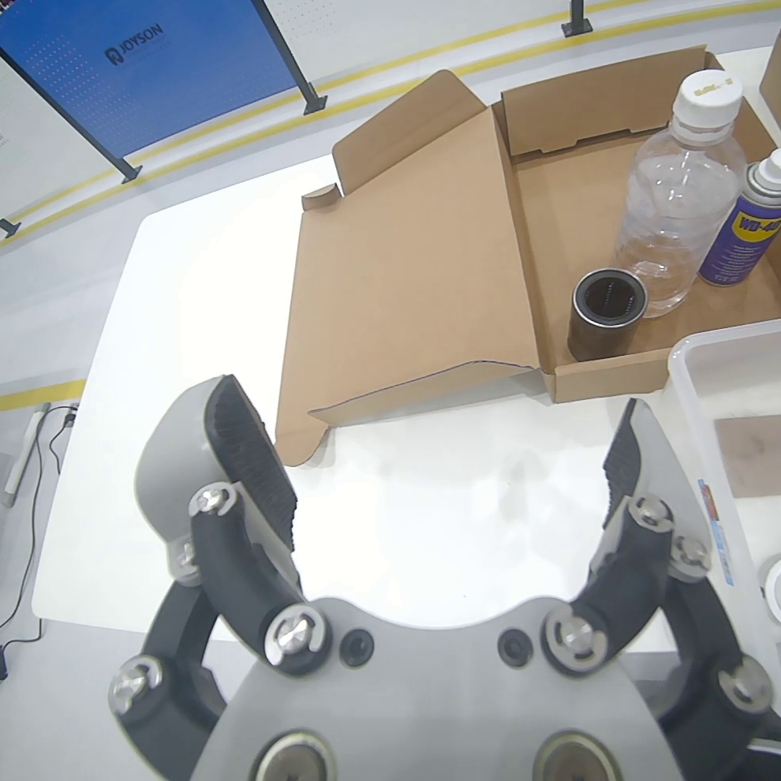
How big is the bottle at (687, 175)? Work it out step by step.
Actual size ≈ 12.6 cm
Edges: (635, 275), (737, 81)
Size in the image = √((737 − 635)² + (275 − 81)²) = 219 px
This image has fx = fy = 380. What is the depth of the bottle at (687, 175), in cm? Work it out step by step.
Distance = focal length × actual size ÷ size in the image = 380 × 12.6 ÷ 219 = 21.9 cm
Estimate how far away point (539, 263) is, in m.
0.375
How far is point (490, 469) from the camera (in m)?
0.318
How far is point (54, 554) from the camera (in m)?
0.411
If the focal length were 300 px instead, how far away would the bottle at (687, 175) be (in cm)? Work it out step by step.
Distance = focal length × actual size ÷ size in the image = 300 × 12.6 ÷ 219 = 17.3 cm
